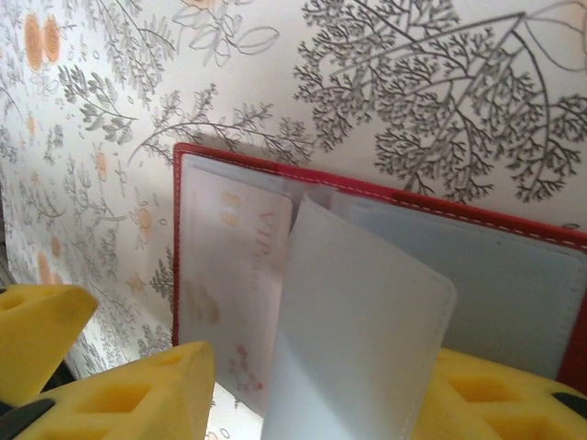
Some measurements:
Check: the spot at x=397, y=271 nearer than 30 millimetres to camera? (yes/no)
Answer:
No.
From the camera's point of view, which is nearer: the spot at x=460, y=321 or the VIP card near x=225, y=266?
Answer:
spot at x=460, y=321
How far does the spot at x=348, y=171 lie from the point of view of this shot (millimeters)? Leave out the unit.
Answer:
108
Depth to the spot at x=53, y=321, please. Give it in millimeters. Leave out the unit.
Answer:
159
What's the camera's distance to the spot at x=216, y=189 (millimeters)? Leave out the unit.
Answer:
142
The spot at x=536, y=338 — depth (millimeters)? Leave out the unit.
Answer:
80
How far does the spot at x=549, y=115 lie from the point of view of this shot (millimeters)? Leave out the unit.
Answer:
75
